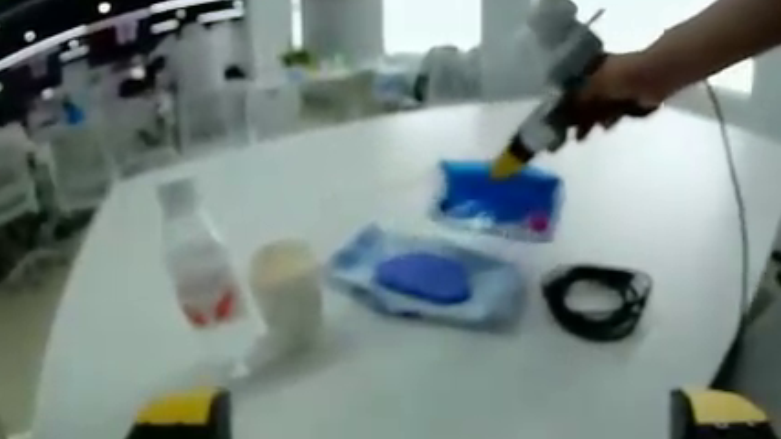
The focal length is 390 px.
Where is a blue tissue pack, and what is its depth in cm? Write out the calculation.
Pixel: (516, 207)
Edges: (441, 186), (558, 210)
Apparent size = √((558 − 441)² + (210 − 186)²) = 119 px
Actual size ≈ 12.6 cm
Depth = focal length × actual size ÷ apparent size = 390 × 12.6 ÷ 119 = 41.3 cm
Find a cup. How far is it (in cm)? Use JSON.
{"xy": [286, 269], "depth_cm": 30.2}
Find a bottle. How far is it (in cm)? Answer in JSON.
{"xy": [213, 302], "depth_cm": 24.8}
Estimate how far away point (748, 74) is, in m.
1.63
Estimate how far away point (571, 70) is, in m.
0.30
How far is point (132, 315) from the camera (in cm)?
34.1
